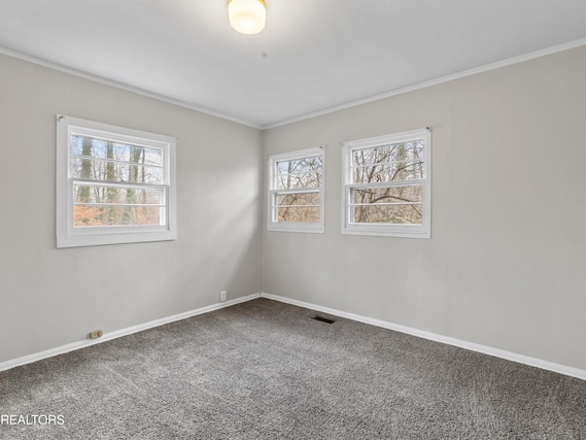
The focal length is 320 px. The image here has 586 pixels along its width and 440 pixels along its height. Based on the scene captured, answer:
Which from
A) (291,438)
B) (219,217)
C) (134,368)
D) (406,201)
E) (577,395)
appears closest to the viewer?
(291,438)

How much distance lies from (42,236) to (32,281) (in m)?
0.39

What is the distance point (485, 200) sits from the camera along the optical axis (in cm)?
287

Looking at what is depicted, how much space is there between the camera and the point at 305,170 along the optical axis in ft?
14.5

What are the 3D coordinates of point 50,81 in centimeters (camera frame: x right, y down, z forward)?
(-212, -121, 289)

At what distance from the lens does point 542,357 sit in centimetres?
260

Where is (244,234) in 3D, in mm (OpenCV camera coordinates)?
(-682, 204, 4612)

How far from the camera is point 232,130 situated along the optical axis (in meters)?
4.42

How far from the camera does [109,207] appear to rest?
3318mm

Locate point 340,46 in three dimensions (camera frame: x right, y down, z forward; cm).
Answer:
(38, -137, 255)

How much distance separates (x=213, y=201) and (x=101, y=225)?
1.32m

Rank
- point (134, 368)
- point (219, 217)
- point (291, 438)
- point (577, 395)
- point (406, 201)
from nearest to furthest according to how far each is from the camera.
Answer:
point (291, 438) → point (577, 395) → point (134, 368) → point (406, 201) → point (219, 217)

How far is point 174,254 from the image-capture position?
3.81 meters

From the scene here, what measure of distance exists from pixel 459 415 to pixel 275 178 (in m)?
3.58

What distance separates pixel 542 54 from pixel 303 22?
6.47 ft

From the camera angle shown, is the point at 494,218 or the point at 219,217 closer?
the point at 494,218

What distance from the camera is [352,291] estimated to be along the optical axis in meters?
3.83

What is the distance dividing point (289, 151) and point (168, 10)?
2.52m

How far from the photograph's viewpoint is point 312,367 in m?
2.67

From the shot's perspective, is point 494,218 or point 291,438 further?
point 494,218

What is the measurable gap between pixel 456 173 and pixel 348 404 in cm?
224

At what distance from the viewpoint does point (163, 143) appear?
3701 millimetres

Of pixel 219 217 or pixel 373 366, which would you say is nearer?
pixel 373 366
